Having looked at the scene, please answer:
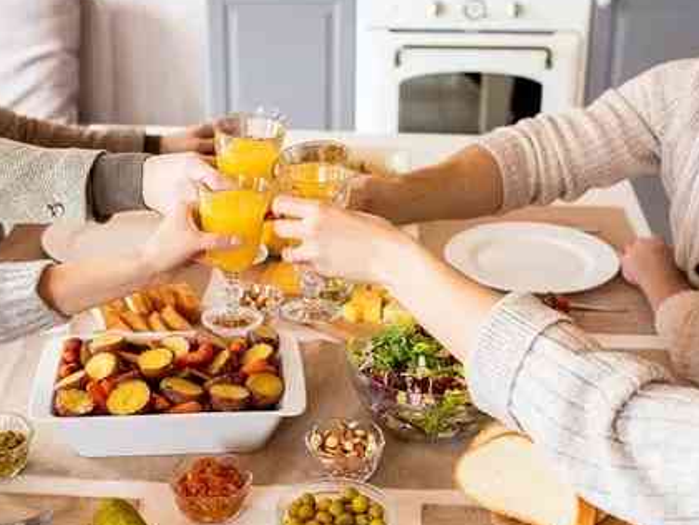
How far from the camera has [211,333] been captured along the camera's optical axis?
1.61 meters

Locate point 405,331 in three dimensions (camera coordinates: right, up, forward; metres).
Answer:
(0.07, -0.09, 1.55)

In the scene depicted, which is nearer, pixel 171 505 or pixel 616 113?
pixel 171 505

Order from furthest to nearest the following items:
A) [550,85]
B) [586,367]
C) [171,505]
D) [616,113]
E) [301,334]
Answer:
[550,85], [616,113], [301,334], [171,505], [586,367]

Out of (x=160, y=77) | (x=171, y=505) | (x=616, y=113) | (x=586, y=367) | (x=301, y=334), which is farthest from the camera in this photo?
(x=160, y=77)

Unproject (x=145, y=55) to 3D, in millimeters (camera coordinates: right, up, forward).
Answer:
(-691, 699, 4011)

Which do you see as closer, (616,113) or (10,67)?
(616,113)

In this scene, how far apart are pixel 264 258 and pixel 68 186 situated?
330 mm

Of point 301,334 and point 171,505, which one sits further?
point 301,334

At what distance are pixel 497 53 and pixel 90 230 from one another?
1722 millimetres

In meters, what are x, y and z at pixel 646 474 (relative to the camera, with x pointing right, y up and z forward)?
(0.27, -0.19, 1.08)

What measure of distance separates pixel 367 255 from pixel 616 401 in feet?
1.20

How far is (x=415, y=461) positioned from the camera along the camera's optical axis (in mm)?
1422

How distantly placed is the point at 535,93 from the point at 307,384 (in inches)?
82.3

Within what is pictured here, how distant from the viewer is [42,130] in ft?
7.17

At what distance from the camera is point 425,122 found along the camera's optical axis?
355 centimetres

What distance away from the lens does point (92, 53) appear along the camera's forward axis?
13.1 feet

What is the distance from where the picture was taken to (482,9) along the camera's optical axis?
333 centimetres

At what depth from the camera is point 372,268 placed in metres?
1.34

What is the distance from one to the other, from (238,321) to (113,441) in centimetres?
28

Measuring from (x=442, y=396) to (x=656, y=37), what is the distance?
223 centimetres

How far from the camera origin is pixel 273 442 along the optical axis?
145 cm

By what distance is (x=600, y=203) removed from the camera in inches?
85.4
